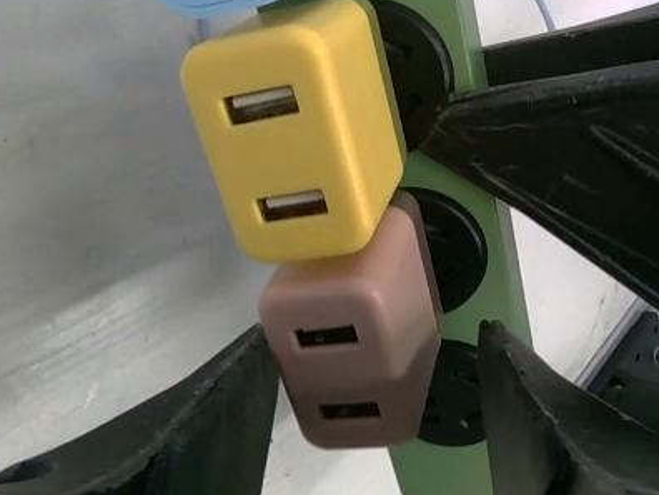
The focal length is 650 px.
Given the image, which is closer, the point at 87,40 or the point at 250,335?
the point at 250,335

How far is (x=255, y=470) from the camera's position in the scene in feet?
0.402

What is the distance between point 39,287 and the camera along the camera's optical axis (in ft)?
0.615

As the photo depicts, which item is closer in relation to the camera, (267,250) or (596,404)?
(596,404)

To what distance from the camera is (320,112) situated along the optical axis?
10.6 cm

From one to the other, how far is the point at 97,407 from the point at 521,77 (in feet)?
0.505

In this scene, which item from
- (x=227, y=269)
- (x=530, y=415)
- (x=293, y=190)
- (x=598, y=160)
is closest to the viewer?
(x=530, y=415)

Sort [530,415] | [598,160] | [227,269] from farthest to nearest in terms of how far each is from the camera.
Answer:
[227,269] > [598,160] > [530,415]

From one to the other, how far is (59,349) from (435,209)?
0.115 m

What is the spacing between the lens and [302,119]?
0.350 ft

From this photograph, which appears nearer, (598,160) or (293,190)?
(293,190)

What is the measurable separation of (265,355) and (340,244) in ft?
0.098

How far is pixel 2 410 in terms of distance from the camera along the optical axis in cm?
18.4

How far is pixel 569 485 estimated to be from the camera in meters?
0.067

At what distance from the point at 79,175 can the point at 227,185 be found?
9.3 cm

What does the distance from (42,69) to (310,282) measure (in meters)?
0.110

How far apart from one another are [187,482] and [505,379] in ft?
0.174

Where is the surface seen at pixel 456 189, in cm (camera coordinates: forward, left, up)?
(15.0, -3.0, 1.4)

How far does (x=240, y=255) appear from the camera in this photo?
0.232 m

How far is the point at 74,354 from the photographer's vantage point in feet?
0.642

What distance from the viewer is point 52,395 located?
0.632 ft

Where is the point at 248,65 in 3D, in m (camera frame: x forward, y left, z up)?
(0.104, 0.013, 0.029)

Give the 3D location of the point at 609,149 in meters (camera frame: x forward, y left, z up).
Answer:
(0.130, -0.059, 0.021)
